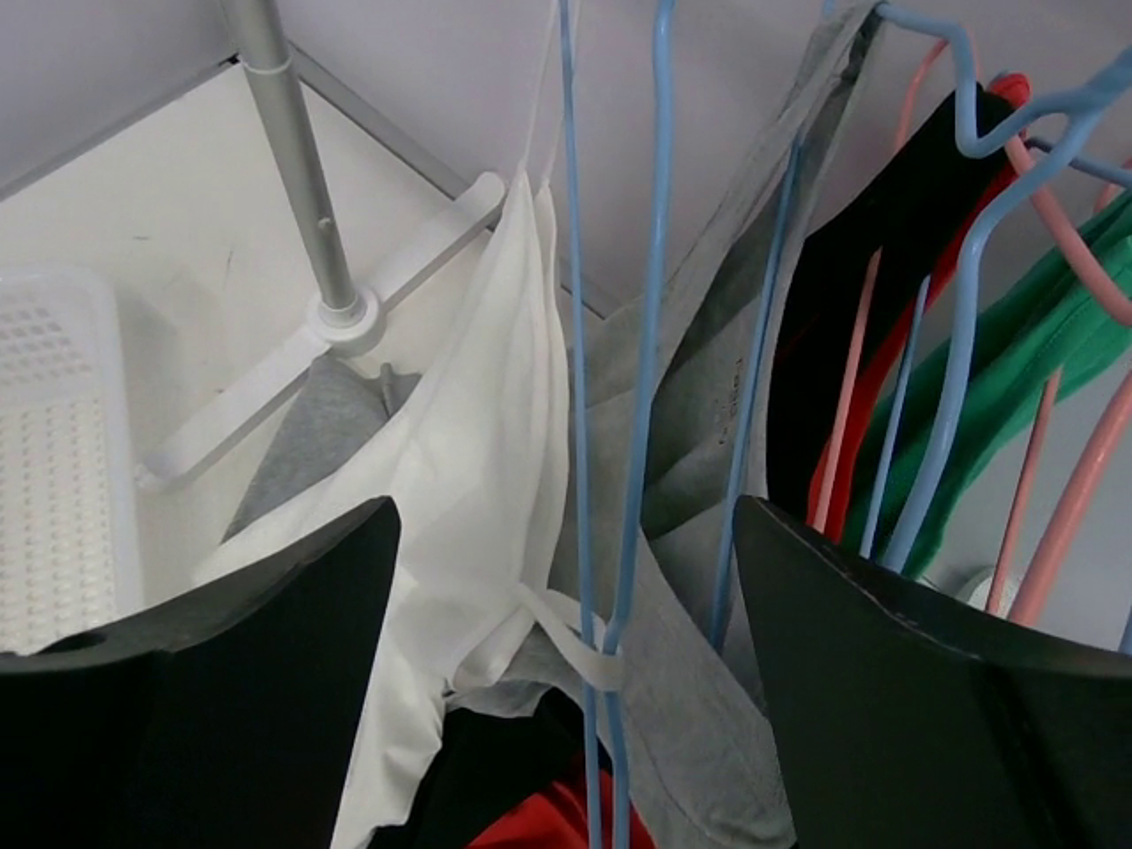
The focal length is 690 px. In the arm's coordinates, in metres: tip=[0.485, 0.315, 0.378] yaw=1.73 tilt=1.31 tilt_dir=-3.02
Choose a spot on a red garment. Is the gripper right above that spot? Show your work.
Red garment: pixel (890, 349)
Going straight down, the gripper lands at: (507, 642)
Gap right in the image ≈ 0.131 m
Gap up in the image ≈ 0.088 m
Image right, in the arm's axes = (cos(yaw), sin(yaw)) = (cos(1.73), sin(1.73)) = (-0.159, 0.987)
Image up, in the arm's axes = (-sin(yaw), cos(yaw)) = (-0.987, -0.159)
Move = gap right · image right + gap up · image up = 0.131 · (-0.159, 0.987) + 0.088 · (-0.987, -0.159) = (-0.108, 0.115) m
New position = tip + move = (0.485, 0.315) + (-0.108, 0.115) = (0.377, 0.430) m
Distance to move = √((-0.108)² + 0.115²) = 0.158 m
Lined up (within 0.02 m)? 0.158 ≥ 0.02, so no
